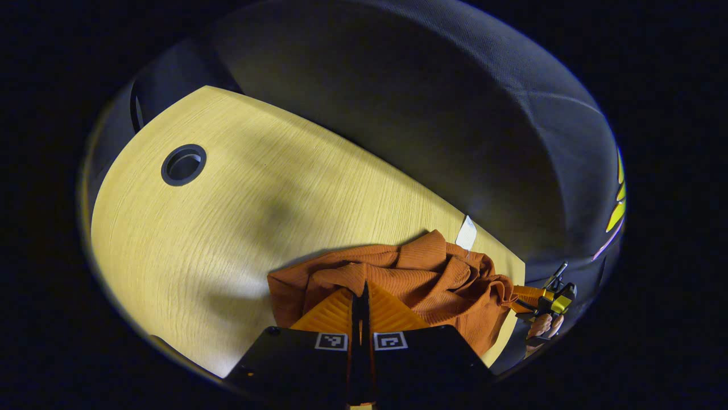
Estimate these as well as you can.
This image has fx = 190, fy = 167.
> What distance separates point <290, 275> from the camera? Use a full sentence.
The distance between the lens and point <290, 275> is 5.8 inches.
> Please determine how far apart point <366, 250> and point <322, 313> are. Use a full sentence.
Between point <366, 250> and point <322, 313>, the distance is 4.0 inches.
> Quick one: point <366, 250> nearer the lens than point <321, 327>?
nope
